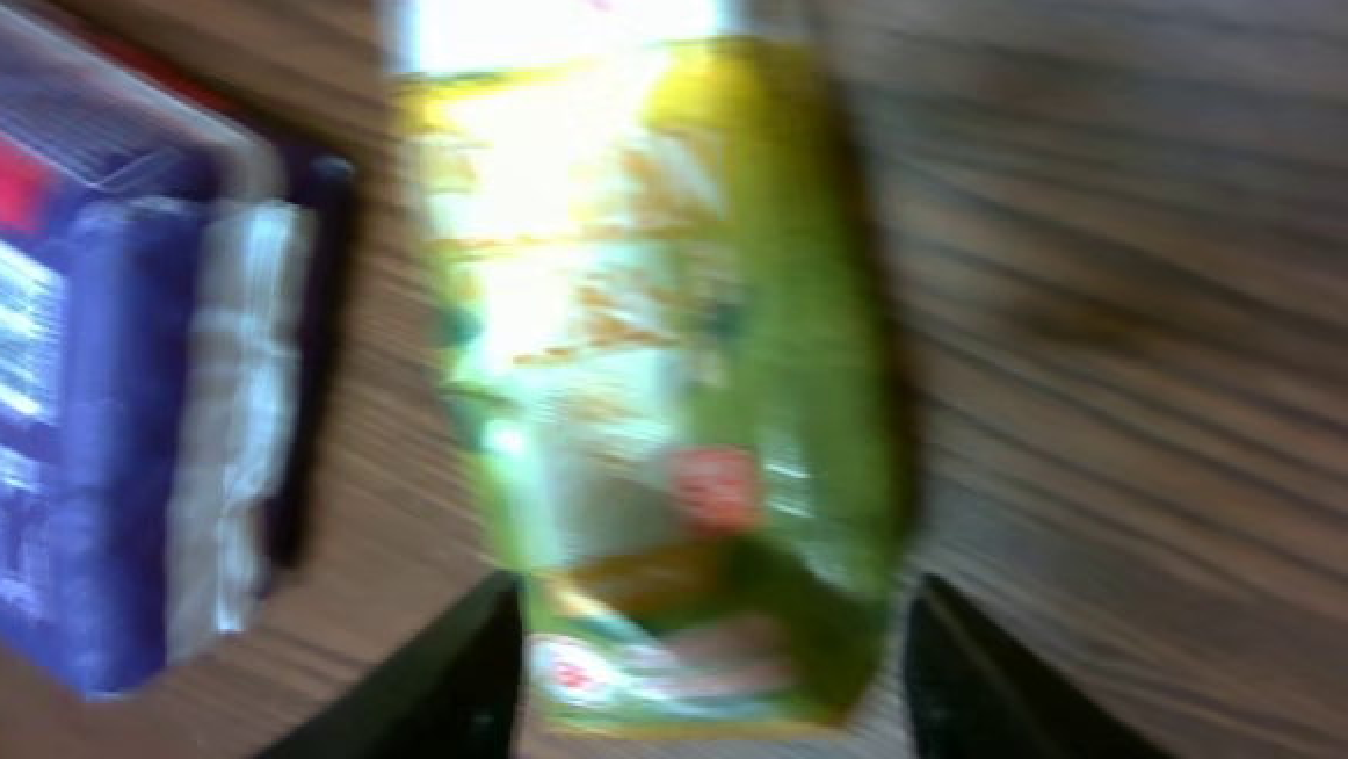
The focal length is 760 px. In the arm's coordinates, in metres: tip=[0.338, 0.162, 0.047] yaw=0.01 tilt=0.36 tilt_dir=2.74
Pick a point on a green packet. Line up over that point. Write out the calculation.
Green packet: at (667, 374)
Spot straight below the gripper: (741, 557)
Error right in the image ≈ -0.012 m
Error up in the image ≈ 0.025 m
Image right, in the arm's axes = (cos(yaw), sin(yaw)) = (cos(0.01), sin(0.01)) = (1.000, 0.010)
Image up, in the arm's axes = (-sin(yaw), cos(yaw)) = (-0.010, 1.000)
Move = error right × image right + error up × image up = -0.012 × (1.000, 0.010) + 0.025 × (-0.010, 1.000) = (-0.012, 0.025) m
Target = tip + move = (0.338, 0.162) + (-0.012, 0.025) = (0.326, 0.187) m
Distance to move = √((-0.012)² + 0.025²) = 0.028 m
Lined up before the move (within 0.02 m)? 0.028 ≥ 0.02, so no
